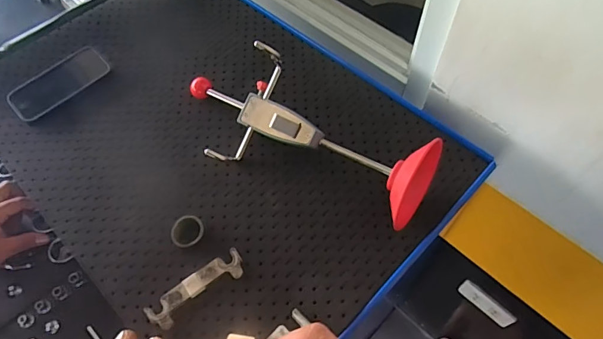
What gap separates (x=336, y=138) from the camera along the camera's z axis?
603 mm

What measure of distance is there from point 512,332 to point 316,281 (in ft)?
2.718

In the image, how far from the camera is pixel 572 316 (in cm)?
73.0

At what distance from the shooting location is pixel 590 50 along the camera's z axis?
457mm

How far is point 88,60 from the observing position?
0.674m

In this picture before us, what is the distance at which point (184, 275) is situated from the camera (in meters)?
0.506

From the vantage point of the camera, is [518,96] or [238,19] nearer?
[518,96]

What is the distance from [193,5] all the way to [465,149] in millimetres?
515

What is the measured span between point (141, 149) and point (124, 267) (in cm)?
17.1

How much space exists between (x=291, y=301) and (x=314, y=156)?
200 mm

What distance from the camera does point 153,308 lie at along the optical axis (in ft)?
1.586

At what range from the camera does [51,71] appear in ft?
2.184

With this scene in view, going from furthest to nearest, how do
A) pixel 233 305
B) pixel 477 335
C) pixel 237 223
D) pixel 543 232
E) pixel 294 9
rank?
pixel 477 335 > pixel 294 9 > pixel 543 232 > pixel 237 223 > pixel 233 305

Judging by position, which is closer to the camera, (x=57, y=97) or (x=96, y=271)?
(x=96, y=271)

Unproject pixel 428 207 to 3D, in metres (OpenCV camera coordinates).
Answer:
(0.160, 0.048, 0.542)

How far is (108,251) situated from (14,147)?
0.768ft

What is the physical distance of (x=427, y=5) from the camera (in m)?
0.592

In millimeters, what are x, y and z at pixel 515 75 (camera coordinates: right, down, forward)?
(266, -117, 539)

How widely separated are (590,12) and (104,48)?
0.660 meters

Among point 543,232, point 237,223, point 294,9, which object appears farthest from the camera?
point 294,9

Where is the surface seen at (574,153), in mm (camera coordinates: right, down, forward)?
(350, -20, 556)

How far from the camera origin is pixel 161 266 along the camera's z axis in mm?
512

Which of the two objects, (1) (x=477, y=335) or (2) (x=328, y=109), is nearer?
(2) (x=328, y=109)
